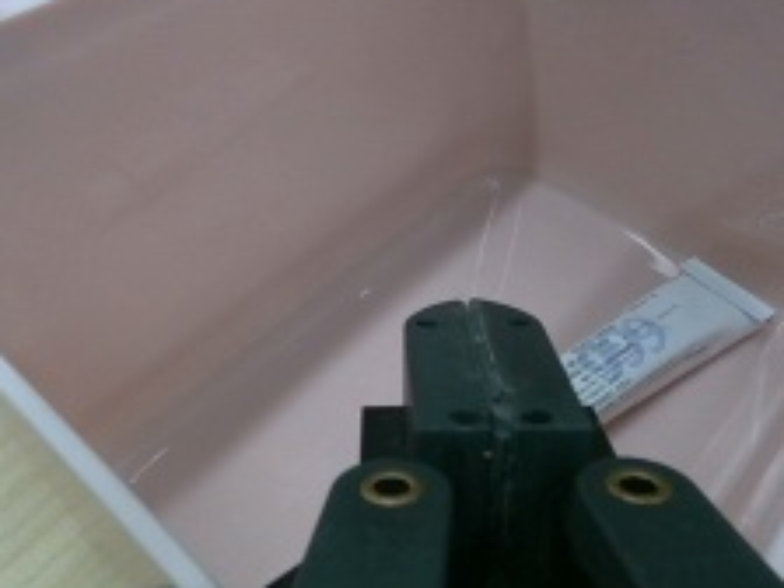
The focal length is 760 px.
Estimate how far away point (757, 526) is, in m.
0.213
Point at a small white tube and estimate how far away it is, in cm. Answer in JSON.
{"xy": [663, 344], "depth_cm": 25.0}
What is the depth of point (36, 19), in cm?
15.9
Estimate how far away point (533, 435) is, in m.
0.080
